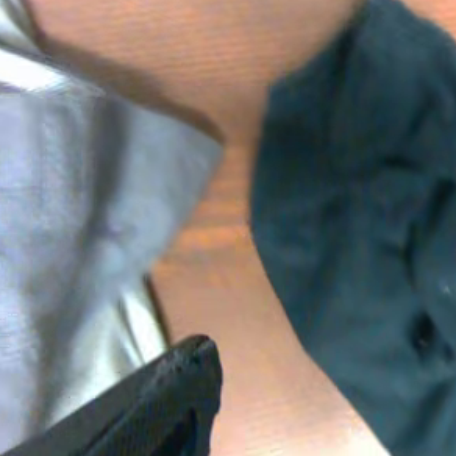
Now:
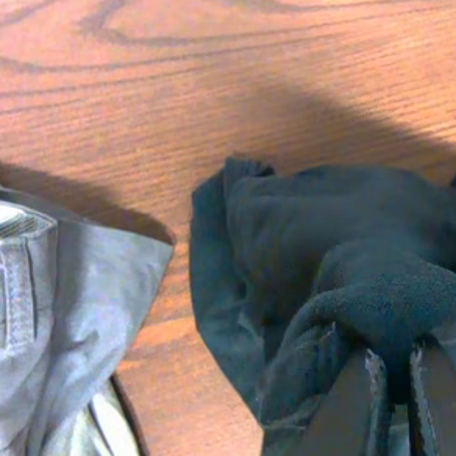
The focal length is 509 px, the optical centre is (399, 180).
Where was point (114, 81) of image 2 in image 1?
out of view
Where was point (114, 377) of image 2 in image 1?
[150, 278]
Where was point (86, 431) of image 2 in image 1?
[115, 328]
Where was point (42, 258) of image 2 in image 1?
[86, 126]
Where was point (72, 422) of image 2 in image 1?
[103, 316]
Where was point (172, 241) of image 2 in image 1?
[224, 143]
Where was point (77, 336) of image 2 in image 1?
[115, 226]
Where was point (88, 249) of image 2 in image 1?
[133, 132]
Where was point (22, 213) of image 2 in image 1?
[67, 81]
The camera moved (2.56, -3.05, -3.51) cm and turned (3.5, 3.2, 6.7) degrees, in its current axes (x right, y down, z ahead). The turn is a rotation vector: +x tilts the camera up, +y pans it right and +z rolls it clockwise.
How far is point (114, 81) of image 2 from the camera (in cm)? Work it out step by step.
Same point in image 1: out of view, so can't triangulate
Estimated depth: about 36.8 cm
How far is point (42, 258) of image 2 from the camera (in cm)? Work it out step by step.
Same point in image 1: (86, 126)
Lens distortion: small
With the camera's turn undone = (86, 126) rotated by (-3.5, -3.2, -6.7) degrees = (44, 196)
Parallax in y = 196 - 258 = -62 px
Pixels from centre = 196 - 180 = 16 px
Depth = (focal length * move down - pixels from centre * move ahead) / parallax = (509 * (-3.05) - 16 * (-3.51)) / (-62) = (-1552.45 - (-56.16)) / (-62) = -1496.29 / (-62) = 24.1 cm
